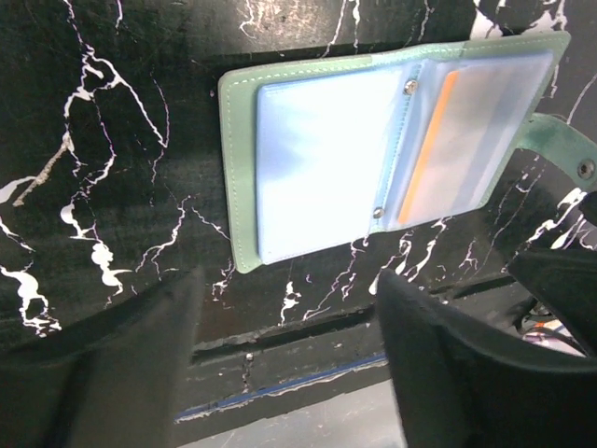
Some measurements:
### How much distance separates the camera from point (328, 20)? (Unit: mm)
Maybe 140 mm.

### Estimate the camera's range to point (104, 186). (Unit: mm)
152 mm.

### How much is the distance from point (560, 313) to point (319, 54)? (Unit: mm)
Straight line: 135 mm.

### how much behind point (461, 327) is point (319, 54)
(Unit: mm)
Around 58 mm deeper.

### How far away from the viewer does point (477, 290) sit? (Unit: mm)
Roughly 350 mm from the viewpoint.

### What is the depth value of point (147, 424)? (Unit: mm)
Roughly 100 mm.

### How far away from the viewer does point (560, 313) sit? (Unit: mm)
156 mm, roughly.

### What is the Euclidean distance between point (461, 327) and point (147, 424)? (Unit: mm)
Straight line: 80 mm.

